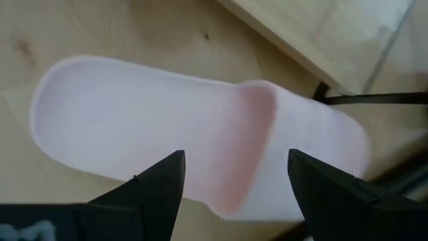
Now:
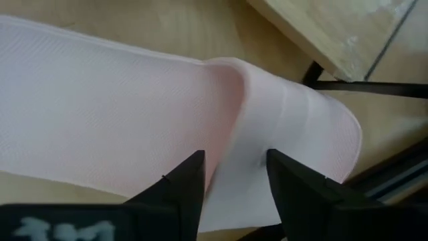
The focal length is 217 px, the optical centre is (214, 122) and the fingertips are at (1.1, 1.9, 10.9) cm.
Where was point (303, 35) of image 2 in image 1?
[311, 61]
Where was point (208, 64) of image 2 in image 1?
[238, 86]
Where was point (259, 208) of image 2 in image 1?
[287, 201]
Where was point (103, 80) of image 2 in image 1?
[156, 100]
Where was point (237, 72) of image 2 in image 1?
[266, 92]
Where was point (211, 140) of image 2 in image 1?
[246, 148]
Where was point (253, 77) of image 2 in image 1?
[280, 95]
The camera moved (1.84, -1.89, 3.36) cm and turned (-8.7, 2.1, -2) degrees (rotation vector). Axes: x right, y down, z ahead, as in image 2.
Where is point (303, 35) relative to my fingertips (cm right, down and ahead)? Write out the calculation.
In image 1: (311, 61)
Lens distortion: small
Corrected for the turn = (311, 61) rotated by (8.7, -2.1, 2) degrees = (309, 28)
Shift in y = 28 - 35 = -7 px, too small to triangulate
Depth ≈ 12.9 cm
Right of the camera = (x - centre x) · depth / focal length = (303 - 214) · 12.9 / 217 = 5.3 cm
Down from the camera = (y - centre y) · depth / focal length = (35 - 122) · 12.9 / 217 = -5.2 cm
Offset = (right, down, depth) - fingertips = (5.3, -5.2, 12.9) - (1.1, 1.9, 10.9) = (4.2, -7.1, 2.0) cm
Between the fingers? no
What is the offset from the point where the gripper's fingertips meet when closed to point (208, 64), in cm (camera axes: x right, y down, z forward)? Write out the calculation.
In image 1: (238, 86)
Lens distortion: small
Corrected for the turn = (238, 86) rotated by (8.7, -2.1, 2) degrees = (233, 52)
Shift in x = 233 - 208 = 25 px
Pixels from centre = 233 - 214 = 19 px
Depth = (focal length · move right - pixels from centre · move ahead) / shift = (217 · 1.84 - 19 · 3.36) / 25 = (399.28 - 63.84) / 25 = 335.44 / 25 = 13.4 cm
Right of the camera = (x - centre x) · depth / focal length = (208 - 214) · 13.4 / 217 = -0.4 cm
Down from the camera = (y - centre y) · depth / focal length = (64 - 122) · 13.4 / 217 = -3.6 cm
Offset = (right, down, depth) - fingertips = (-0.4, -3.6, 13.4) - (1.1, 1.9, 10.9) = (-1.5, -5.5, 2.5) cm
Between the fingers? no
